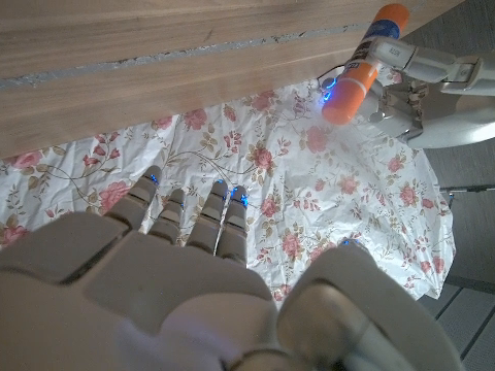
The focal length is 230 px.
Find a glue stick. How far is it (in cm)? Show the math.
Location: (355, 80)
Opposite edges: (352, 55), (378, 70)
Size in pixels = sqrt((378 - 352)**2 + (70 - 55)**2) = 30 px
Physical size ~ 2.5 cm
Distance from the camera = focal length * physical size / size in pixels = 230 * 2.5 / 30 = 19.2 cm
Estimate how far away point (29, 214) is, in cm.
45.1
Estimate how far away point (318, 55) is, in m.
0.53
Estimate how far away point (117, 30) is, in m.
0.22
